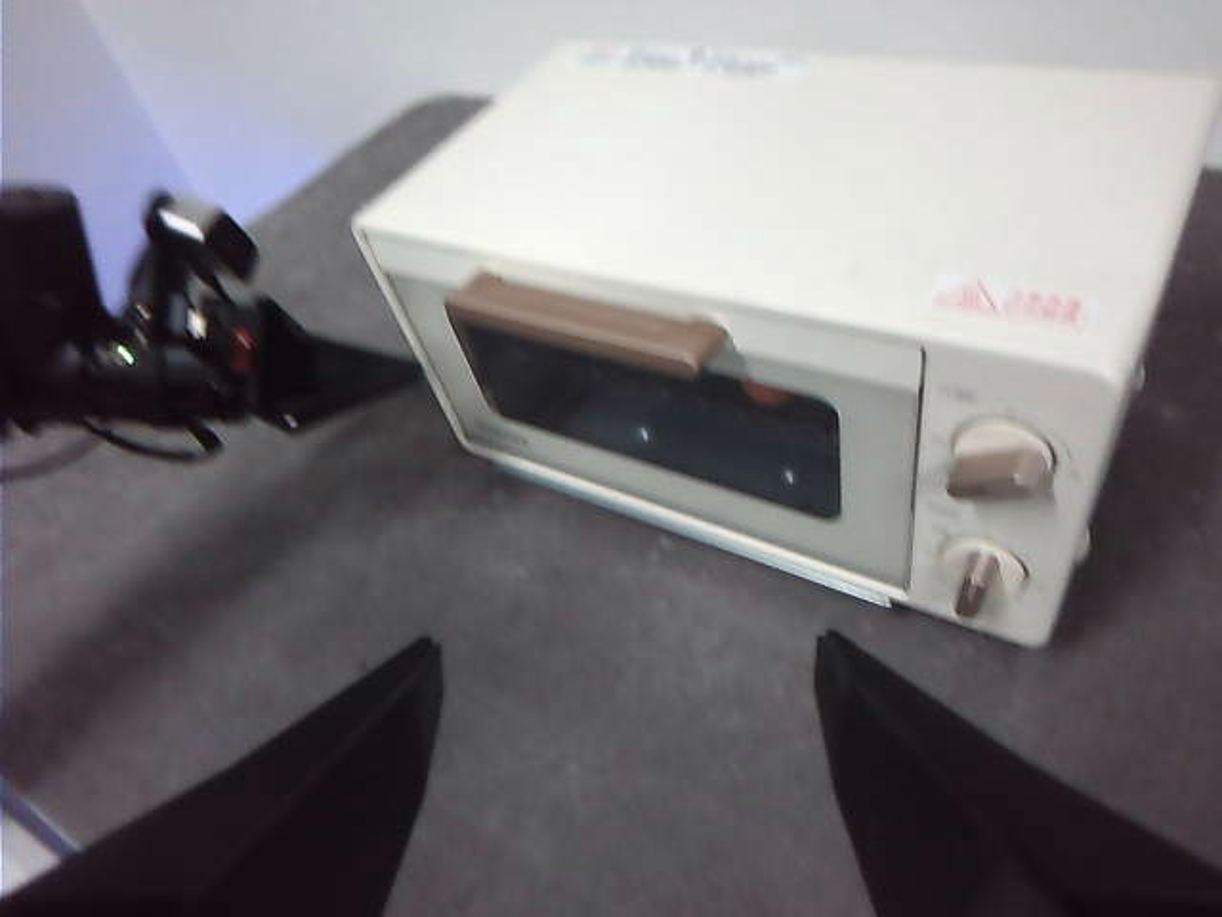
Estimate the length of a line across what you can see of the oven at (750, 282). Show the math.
Physical span ≈ 26.7 cm
Edge pixels: (674, 531), (819, 58)
Span in the image = √((819 − 674)² + (531 − 58)²) = 495 px
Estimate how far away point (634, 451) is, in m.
0.480
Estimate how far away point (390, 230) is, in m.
0.429
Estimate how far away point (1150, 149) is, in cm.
35.3
